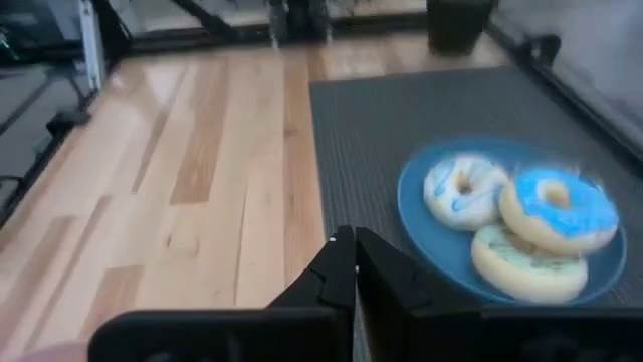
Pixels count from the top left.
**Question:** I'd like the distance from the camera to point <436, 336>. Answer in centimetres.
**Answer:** Roughly 4.7 cm.

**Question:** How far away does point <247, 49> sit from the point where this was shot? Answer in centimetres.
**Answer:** It's roughly 66.4 cm from the lens.

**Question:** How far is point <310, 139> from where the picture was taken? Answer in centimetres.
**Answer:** The camera is 45.1 cm from point <310, 139>.

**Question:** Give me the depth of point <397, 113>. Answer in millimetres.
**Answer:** Maybe 482 mm.

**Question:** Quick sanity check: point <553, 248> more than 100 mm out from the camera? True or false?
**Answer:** True.

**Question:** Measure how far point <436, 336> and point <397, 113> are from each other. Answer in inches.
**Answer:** 18.2 in or so.

